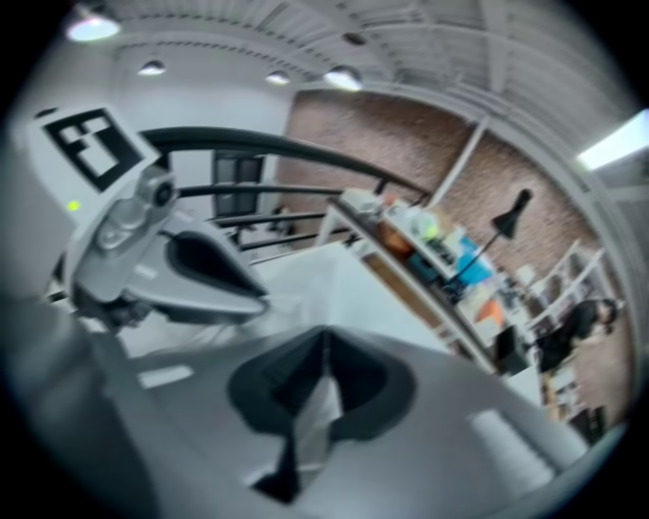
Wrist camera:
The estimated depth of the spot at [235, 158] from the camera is 4.48 metres.
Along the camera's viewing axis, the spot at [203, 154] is 3.48 metres out.
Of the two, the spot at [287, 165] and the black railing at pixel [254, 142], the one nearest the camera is the black railing at pixel [254, 142].
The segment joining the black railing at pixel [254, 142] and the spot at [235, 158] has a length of 5.80 metres.
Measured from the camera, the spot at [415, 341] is 0.31 metres away.
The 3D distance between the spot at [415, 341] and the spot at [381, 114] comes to 3.67 metres.
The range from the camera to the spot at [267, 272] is 0.32 metres.
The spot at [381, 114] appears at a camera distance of 2.30 metres.
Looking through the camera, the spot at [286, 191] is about 0.73 metres away.
